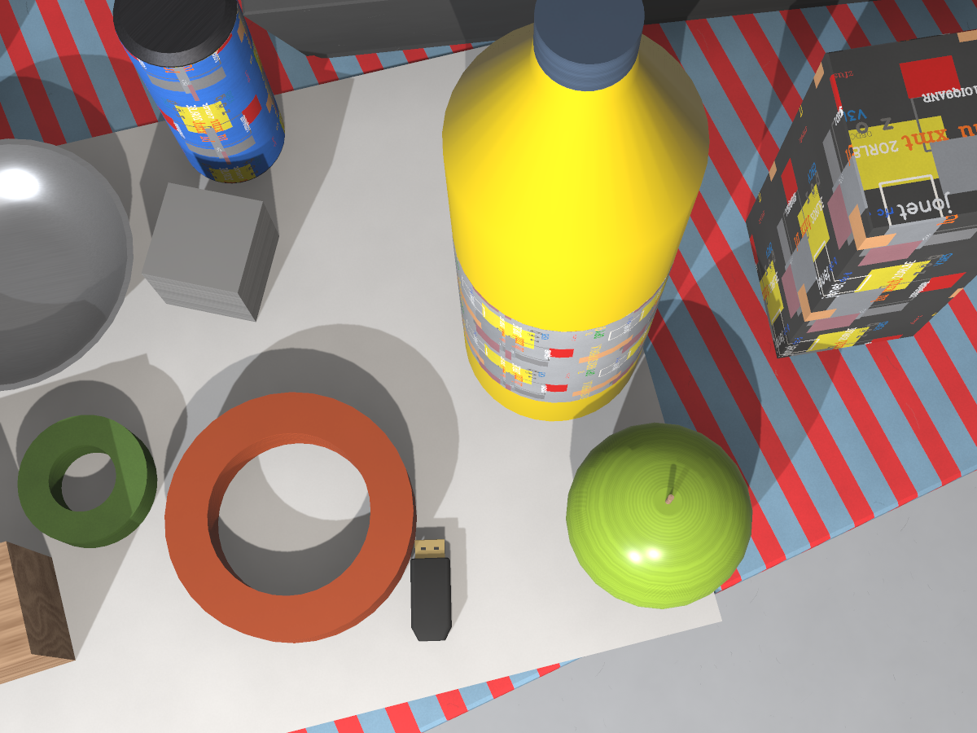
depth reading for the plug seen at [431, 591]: 0.620 m
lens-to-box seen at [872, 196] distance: 0.489 m
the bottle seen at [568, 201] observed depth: 0.407 m
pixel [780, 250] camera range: 0.617 m
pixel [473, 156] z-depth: 0.419 m
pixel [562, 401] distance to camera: 0.611 m
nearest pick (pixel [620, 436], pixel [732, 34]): pixel [620, 436]
